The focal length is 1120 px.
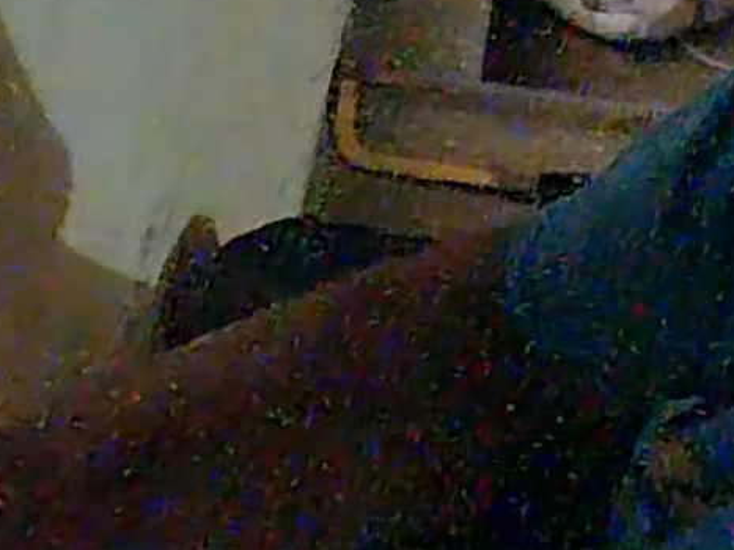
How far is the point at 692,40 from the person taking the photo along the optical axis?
119.6cm

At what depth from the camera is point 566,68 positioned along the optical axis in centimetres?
121.1

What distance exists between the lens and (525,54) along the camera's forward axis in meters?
1.222

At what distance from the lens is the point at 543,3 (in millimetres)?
1206

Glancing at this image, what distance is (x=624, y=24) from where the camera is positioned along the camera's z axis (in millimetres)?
1199

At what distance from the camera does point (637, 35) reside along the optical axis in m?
1.202

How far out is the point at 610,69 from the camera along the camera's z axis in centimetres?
120.9
